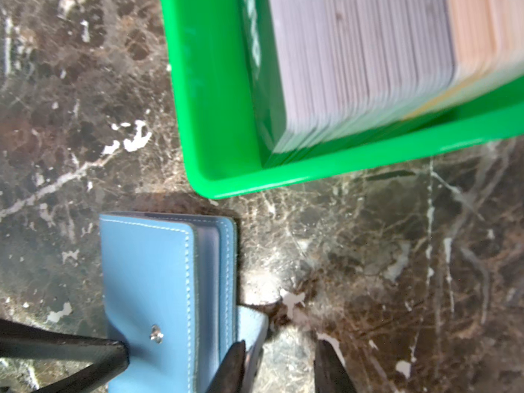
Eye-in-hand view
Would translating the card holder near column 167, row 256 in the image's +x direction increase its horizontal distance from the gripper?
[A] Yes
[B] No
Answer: B
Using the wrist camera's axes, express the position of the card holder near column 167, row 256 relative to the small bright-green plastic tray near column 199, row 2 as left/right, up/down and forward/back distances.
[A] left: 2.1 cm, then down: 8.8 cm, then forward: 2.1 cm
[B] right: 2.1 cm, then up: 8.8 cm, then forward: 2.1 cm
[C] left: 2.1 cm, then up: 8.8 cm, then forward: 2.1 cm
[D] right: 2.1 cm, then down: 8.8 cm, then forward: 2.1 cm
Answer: A
